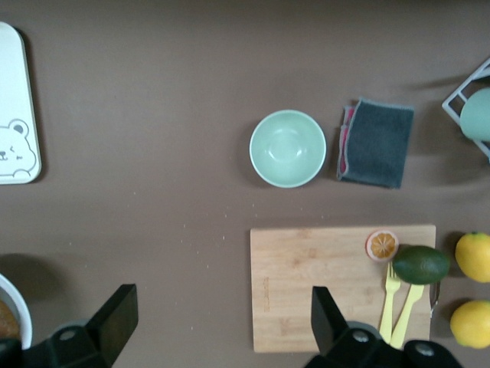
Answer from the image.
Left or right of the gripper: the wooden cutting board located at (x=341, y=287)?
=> right
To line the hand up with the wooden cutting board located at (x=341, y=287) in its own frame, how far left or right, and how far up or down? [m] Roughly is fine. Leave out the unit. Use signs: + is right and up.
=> 0.19, -0.17
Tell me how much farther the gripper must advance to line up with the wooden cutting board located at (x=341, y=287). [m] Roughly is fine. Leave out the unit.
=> 0.35
